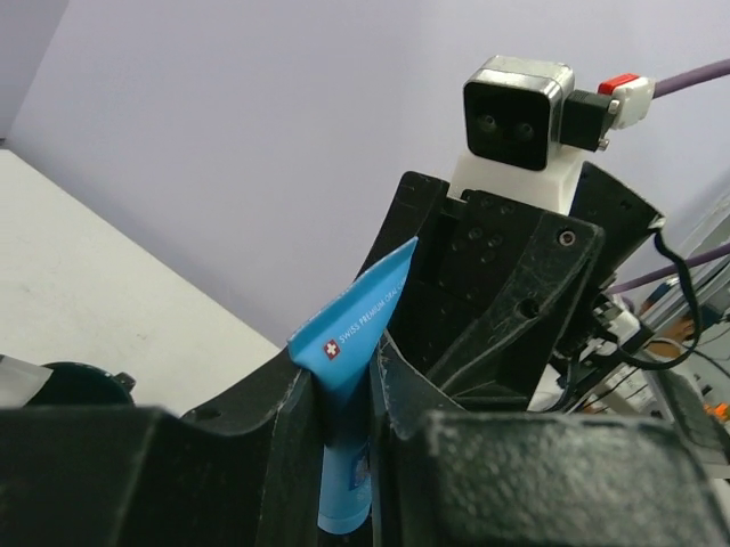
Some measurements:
The distance between the lens and the point at (647, 94) is seven inches.
Straight-line distance, the point at (370, 58) to the point at (219, 87): nine inches.
The point at (370, 58) lies at roughly twenty-six inches from the camera.
The segment joining the point at (647, 94) and the point at (269, 209) has a length of twenty-five inches.
